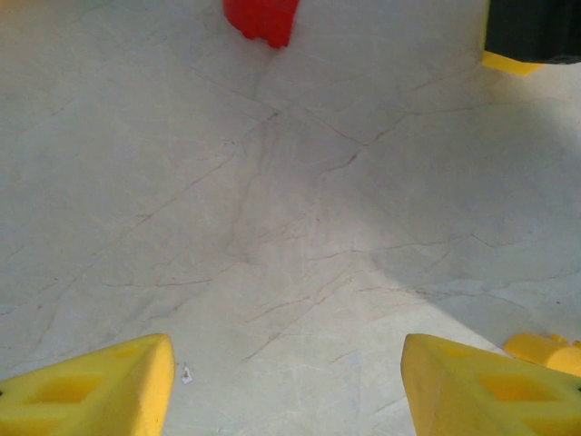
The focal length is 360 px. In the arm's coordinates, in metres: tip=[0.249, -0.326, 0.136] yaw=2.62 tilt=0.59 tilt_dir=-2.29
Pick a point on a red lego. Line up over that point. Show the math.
Red lego: at (267, 20)
Going straight down, the gripper lands at: (261, 305)
Gap right in the picture ≈ 0.002 m
Gap up in the picture ≈ 0.158 m
Picture right, in the arm's axes = (cos(yaw), sin(yaw)) = (cos(2.62), sin(2.62)) = (-0.867, 0.498)
Picture up, in the arm's axes = (-sin(yaw), cos(yaw)) = (-0.498, -0.867)
Move = gap right × picture right + gap up × picture up = 0.002 × (-0.867, 0.498) + 0.158 × (-0.498, -0.867) = (-0.080, -0.136) m
Goal = tip + move = (0.249, -0.326) + (-0.080, -0.136) = (0.169, -0.462) m
Distance to move = √((-0.080)² + (-0.136)²) = 0.158 m
Lined up to begin with (within 0.02 m)? 0.158 ≥ 0.02, so no
